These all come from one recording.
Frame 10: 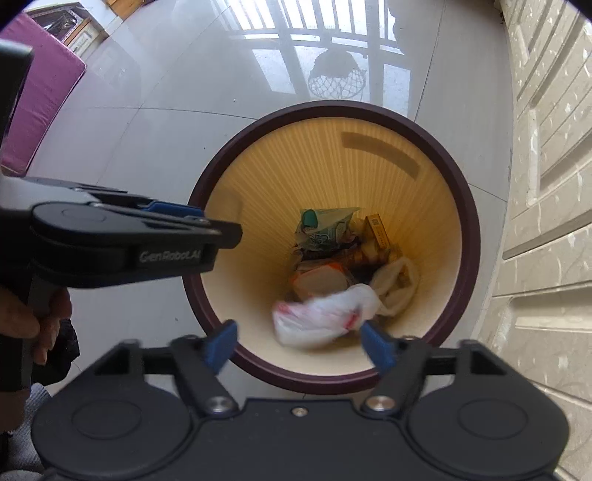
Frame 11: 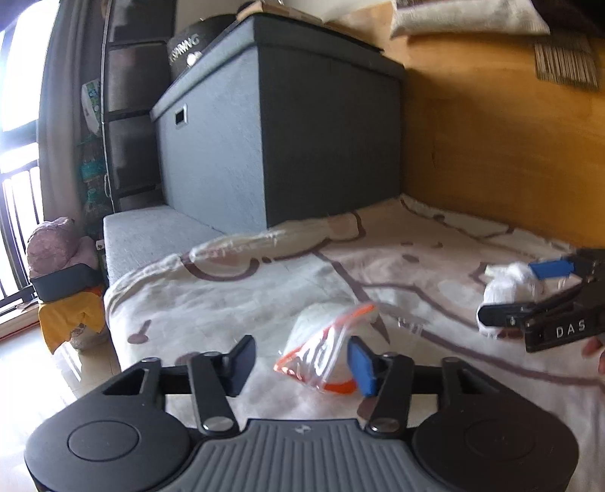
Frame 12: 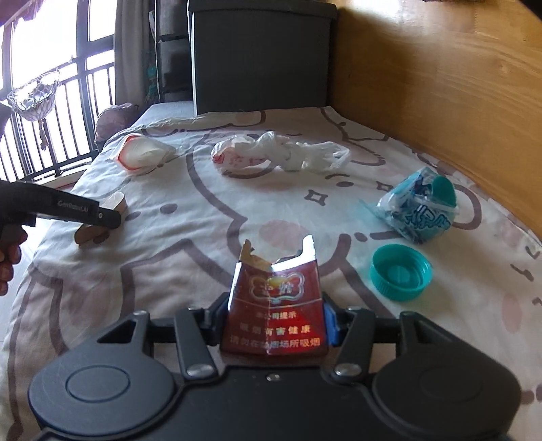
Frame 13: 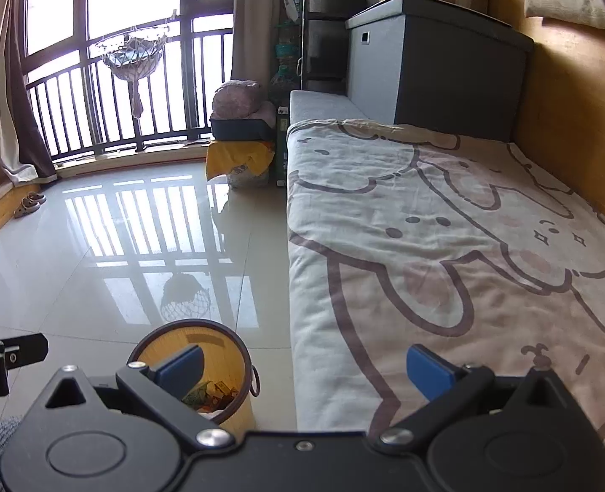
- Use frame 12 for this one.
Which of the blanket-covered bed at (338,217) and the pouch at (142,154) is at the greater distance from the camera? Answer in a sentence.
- The pouch is further.
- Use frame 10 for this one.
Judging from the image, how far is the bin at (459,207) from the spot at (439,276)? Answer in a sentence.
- The distance is about 0.064 m.
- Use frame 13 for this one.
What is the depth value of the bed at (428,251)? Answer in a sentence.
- It's 0.313 m away.
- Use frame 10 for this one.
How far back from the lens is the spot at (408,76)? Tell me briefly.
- 0.501 m.
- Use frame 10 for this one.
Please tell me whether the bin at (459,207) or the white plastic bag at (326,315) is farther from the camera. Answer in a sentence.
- The white plastic bag is deeper.
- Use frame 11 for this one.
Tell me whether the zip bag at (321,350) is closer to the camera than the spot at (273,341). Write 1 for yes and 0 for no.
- 1
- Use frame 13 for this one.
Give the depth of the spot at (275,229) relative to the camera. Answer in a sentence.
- The depth is 1.359 m.
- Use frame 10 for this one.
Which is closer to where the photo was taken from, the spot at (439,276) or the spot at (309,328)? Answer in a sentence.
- Pretty sure it's the spot at (439,276).
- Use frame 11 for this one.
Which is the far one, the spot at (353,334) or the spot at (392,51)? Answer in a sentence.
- That's the spot at (392,51).
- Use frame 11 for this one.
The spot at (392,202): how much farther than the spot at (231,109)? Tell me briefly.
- About 0.173 m.
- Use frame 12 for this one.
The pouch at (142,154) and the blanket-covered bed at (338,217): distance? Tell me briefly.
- 0.299 m
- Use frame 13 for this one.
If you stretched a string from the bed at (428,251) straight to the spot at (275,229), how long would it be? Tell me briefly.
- Looks like 1.078 m.
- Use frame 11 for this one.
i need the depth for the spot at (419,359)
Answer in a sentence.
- It's 0.191 m away.
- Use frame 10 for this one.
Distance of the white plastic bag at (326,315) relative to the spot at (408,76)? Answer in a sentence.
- It's about 0.573 m.
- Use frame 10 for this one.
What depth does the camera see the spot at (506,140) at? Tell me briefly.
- Around 0.428 m.
